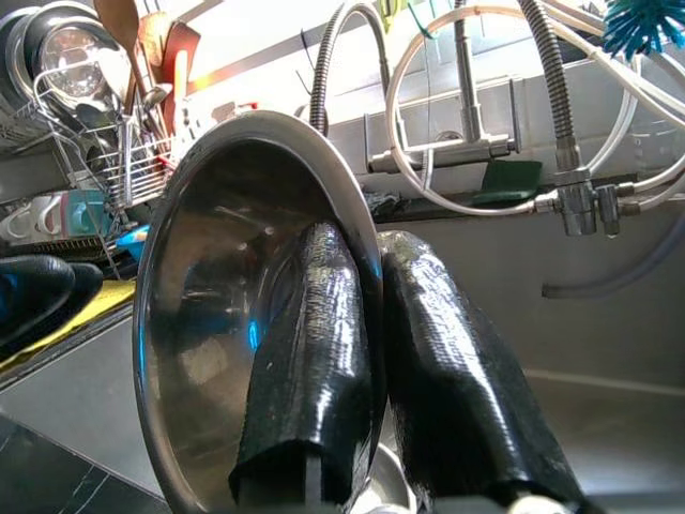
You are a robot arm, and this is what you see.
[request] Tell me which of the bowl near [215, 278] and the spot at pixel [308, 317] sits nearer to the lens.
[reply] the spot at pixel [308, 317]
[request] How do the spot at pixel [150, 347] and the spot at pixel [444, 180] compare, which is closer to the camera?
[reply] the spot at pixel [150, 347]
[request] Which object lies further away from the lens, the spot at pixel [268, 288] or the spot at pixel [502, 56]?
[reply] the spot at pixel [502, 56]
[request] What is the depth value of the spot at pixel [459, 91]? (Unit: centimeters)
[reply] roughly 50.5 centimetres
